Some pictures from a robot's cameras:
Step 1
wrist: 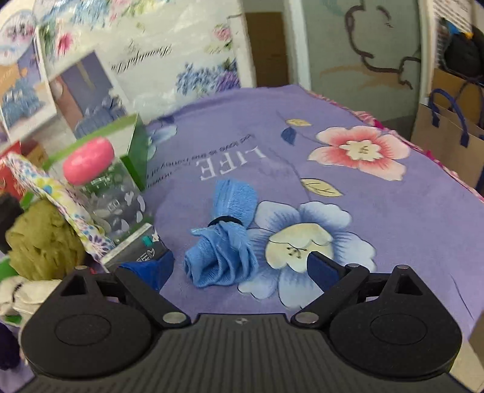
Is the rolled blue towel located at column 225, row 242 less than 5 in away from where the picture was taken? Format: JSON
{"answer": false}
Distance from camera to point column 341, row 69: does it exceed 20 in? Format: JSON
{"answer": true}
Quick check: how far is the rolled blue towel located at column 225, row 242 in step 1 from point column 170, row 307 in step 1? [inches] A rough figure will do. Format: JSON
{"answer_in": 5}
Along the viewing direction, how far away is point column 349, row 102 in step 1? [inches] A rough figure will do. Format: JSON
{"answer_in": 27}
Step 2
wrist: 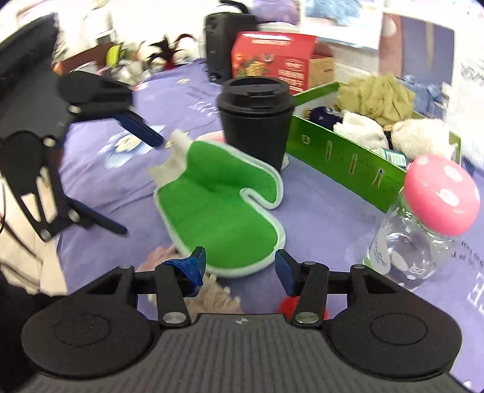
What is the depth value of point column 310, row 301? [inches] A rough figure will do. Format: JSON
{"answer_in": 3}
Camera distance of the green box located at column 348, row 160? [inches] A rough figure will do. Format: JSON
{"answer_in": 10}
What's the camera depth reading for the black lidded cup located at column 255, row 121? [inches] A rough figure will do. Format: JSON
{"answer_in": 8}
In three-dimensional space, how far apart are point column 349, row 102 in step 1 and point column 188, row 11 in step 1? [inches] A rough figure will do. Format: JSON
{"answer_in": 24}
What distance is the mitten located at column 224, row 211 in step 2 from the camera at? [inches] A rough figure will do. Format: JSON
{"answer_in": 9}
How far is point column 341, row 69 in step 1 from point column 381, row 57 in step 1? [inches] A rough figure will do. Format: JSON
{"answer_in": 9}
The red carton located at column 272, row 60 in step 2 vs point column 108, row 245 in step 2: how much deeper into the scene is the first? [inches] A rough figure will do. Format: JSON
{"answer_in": 9}
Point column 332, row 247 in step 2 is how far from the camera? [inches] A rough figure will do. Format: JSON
{"answer_in": 8}
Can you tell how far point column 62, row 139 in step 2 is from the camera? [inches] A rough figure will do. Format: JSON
{"answer_in": 5}
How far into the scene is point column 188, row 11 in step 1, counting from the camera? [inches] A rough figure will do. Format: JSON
{"answer_in": 15}
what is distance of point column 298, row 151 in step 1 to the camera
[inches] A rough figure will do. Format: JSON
{"answer_in": 13}
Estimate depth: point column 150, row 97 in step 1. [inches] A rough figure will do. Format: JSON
{"answer_in": 19}
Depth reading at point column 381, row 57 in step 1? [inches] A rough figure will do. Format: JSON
{"answer_in": 24}
